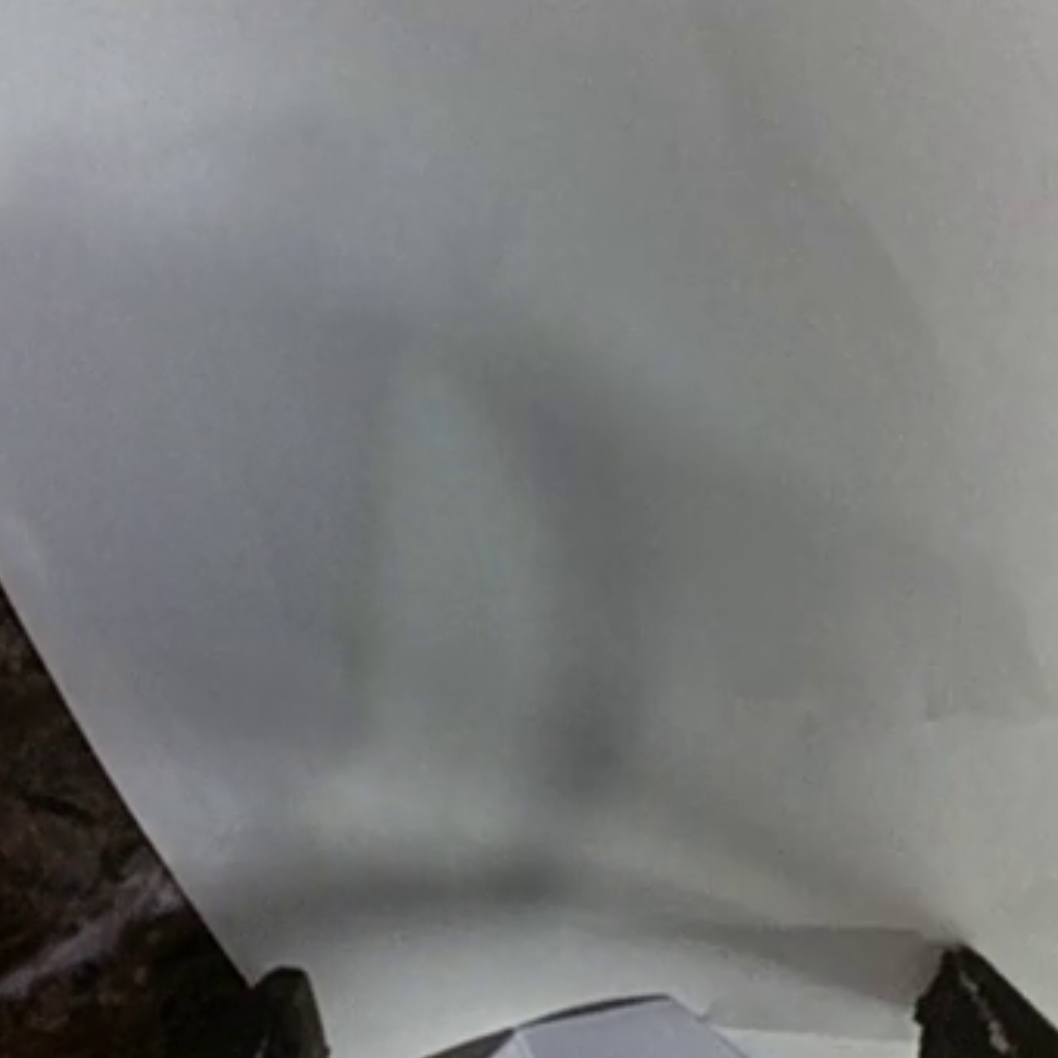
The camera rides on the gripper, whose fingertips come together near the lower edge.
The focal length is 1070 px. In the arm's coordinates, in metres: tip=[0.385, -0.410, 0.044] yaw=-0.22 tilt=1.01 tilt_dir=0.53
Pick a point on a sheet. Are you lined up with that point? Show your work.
Sheet: at (527, 424)
Going straight down, the gripper lands at: (501, 985)
Error right in the picture ~ -0.011 m, ignoring height (the point only appears right of the landing spot because of the viewpoint)
Error up in the picture ~ 0.057 m
Picture right, in the arm's axes = (cos(yaw), sin(yaw)) = (cos(-0.22), sin(-0.22)) = (0.976, -0.218)
Picture up, in the arm's axes = (-sin(yaw), cos(yaw)) = (0.218, 0.976)
Move = error right * picture right + error up * picture up = -0.011 * (0.976, -0.218) + 0.057 * (0.218, 0.976) = (0.002, 0.058) m
Target = tip + move = (0.385, -0.410) + (0.002, 0.058) = (0.387, -0.352) m
Length of the move = sqrt(0.002**2 + 0.058**2) = 0.058 m
Lined up (within 0.02 m)? 0.058 >= 0.02, so no
